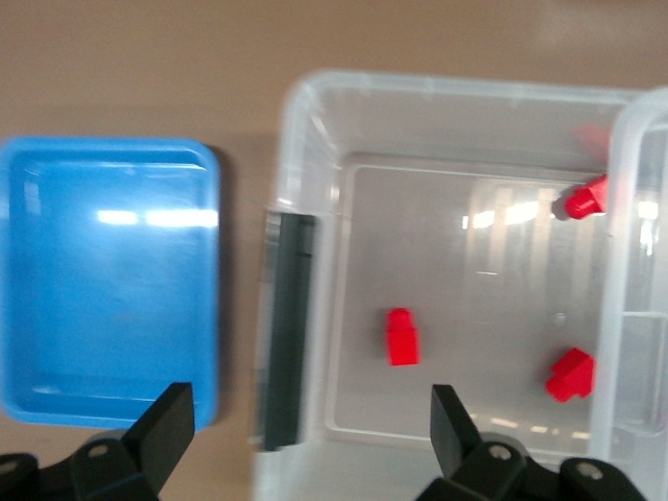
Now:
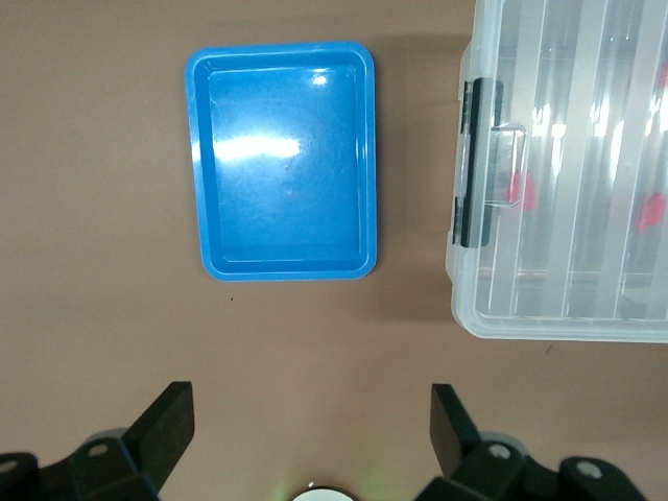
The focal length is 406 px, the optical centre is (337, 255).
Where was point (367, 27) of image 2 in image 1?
[221, 122]
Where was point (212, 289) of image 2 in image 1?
[18, 427]
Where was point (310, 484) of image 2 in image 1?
out of view
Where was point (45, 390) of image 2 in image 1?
out of view
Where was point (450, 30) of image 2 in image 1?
hidden
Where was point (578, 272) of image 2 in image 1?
hidden
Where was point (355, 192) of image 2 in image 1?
[199, 319]
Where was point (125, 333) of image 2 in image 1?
out of view
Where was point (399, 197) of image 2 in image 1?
[253, 330]
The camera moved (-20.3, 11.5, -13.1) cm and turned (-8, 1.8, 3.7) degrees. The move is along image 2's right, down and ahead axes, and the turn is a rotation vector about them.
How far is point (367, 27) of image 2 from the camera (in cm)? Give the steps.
Same point in image 1: (221, 122)
Lens distortion: small
Without the rotation = (221, 122) rotated by (8, -1.8, -3.7) degrees = (189, 63)
Parallax in x = 189 − 367 = -178 px
Pixels from centre = 189 − 337 = -148 px
Depth = (focal length × move right − pixels from centre × move ahead) ÷ parallax = (406 × (-20.3) − (-148) × (-13.1)) ÷ (-178) = (-8241.8 − 1938.8) ÷ (-178) = -10180.6 ÷ (-178) = 57.2 cm
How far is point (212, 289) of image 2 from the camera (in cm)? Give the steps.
Same point in image 1: (18, 427)
Lens distortion: small
Without the rotation = (18, 427) rotated by (8, -1.8, -3.7) degrees = (24, 386)
Parallax in x = 24 − 212 = -188 px
Pixels from centre = 24 − 337 = -313 px
Depth = (focal length × move right − pixels from centre × move ahead) ÷ parallax = (406 × (-20.3) − (-313) × (-13.1)) ÷ (-188) = (-8241.8 − 4100.3) ÷ (-188) = -12342.1 ÷ (-188) = 65.6 cm
